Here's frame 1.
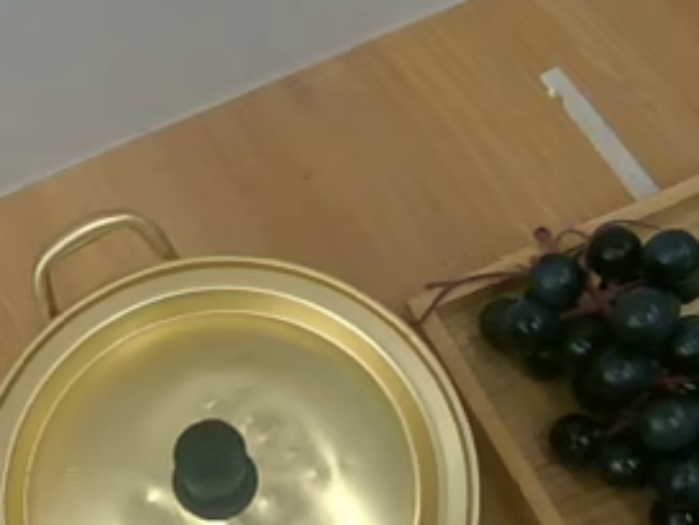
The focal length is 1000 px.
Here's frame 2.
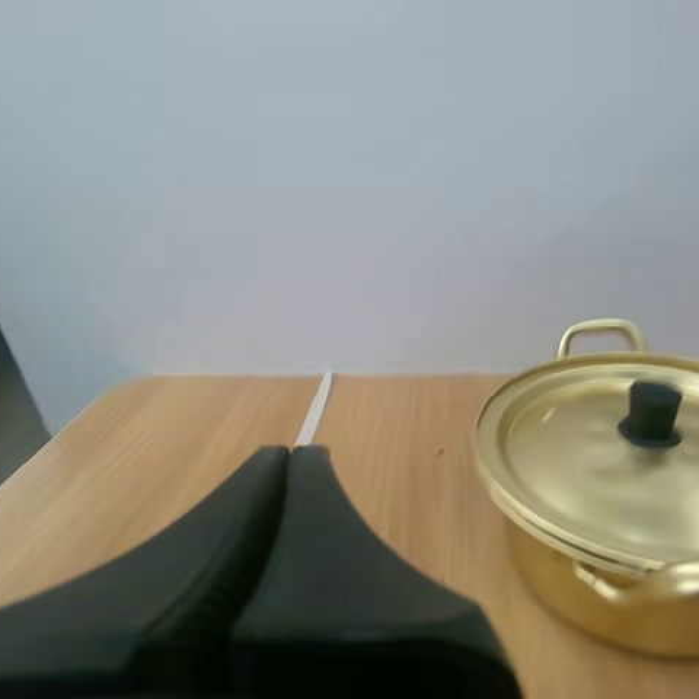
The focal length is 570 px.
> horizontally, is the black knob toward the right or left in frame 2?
Right.
